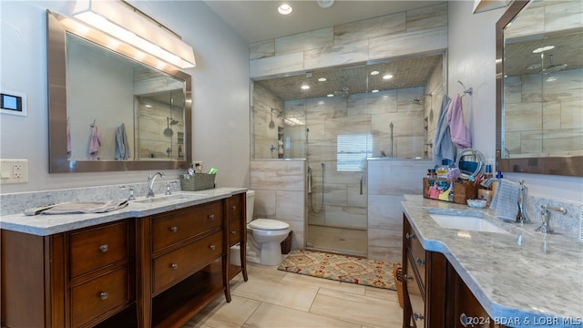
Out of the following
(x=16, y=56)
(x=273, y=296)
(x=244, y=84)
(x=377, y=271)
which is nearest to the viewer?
(x=16, y=56)

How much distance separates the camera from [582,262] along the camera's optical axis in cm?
60

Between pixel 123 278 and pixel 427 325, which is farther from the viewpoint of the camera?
pixel 123 278

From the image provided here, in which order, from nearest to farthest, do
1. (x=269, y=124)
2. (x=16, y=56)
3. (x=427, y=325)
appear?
(x=427, y=325) < (x=16, y=56) < (x=269, y=124)

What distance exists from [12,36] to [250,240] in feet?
8.03

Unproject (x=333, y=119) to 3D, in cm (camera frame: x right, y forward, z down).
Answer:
(74, 383, -77)

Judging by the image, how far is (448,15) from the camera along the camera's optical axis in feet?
7.50

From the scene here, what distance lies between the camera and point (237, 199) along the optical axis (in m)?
2.01

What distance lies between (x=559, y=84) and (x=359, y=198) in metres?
2.93

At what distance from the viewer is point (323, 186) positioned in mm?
3961

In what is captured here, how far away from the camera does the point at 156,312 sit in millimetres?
1479

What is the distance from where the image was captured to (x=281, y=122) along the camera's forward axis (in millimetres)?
3881

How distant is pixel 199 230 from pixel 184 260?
201 mm

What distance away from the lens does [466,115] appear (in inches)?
70.4

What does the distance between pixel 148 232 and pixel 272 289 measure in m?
1.30

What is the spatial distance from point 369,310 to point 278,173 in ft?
5.96

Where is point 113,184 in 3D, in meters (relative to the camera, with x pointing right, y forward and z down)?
(-1.24, 1.53, 0.14)

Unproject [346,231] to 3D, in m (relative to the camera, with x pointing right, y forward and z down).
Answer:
(0.91, 3.62, 1.12)

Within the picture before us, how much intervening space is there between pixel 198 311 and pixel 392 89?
341cm

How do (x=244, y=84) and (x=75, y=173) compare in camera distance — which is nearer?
(x=75, y=173)

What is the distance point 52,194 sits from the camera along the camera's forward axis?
1210 mm

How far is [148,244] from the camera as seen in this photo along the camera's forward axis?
118 centimetres

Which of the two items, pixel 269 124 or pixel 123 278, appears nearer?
pixel 123 278
